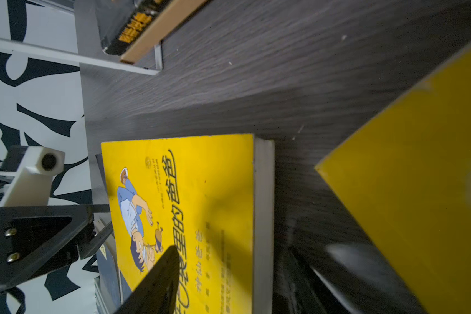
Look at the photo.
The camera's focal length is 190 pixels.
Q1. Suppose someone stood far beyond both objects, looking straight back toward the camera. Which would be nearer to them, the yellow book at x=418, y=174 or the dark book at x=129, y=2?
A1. the dark book

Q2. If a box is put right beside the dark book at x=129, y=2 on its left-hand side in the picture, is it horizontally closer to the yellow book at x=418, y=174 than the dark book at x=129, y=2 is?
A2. no

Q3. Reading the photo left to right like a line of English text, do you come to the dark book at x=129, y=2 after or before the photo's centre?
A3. before

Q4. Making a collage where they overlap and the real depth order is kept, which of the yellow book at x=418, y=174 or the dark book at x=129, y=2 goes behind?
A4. the dark book

